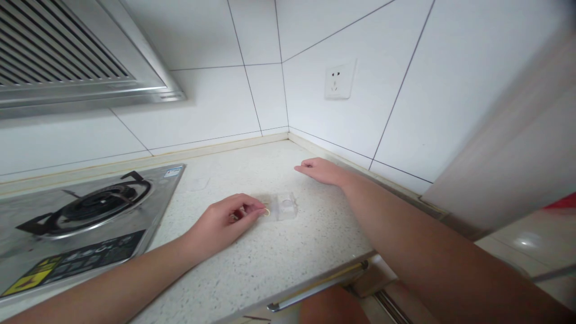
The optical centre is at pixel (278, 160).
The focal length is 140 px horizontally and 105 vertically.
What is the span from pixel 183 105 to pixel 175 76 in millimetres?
109

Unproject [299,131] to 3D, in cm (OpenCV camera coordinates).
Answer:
(8.9, -16.0, 58.8)

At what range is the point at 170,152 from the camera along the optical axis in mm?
577

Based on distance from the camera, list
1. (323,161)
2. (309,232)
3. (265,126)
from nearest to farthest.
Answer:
(309,232) < (323,161) < (265,126)

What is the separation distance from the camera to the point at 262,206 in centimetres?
23.7

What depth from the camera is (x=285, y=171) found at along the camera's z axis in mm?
425

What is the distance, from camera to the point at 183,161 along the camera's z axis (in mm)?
567

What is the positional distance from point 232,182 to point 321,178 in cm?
24.4

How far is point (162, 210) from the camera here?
32.8cm

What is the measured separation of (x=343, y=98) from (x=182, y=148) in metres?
0.620

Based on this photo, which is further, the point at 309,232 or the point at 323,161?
the point at 323,161

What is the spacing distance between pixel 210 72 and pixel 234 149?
0.364m

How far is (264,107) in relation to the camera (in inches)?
22.78

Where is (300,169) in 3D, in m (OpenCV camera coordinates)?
(0.054, 0.031, 0.346)

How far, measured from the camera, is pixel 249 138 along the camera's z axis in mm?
643

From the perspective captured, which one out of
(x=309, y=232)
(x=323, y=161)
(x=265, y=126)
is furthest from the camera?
(x=265, y=126)

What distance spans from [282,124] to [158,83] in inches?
17.41

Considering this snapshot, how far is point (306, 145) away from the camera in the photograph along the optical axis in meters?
0.536

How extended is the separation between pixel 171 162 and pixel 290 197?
21.18 inches

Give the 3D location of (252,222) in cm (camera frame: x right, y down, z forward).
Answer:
(-4.1, 13.1, 22.1)

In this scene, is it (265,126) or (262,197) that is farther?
(265,126)

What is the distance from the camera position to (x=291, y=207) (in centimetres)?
28.9
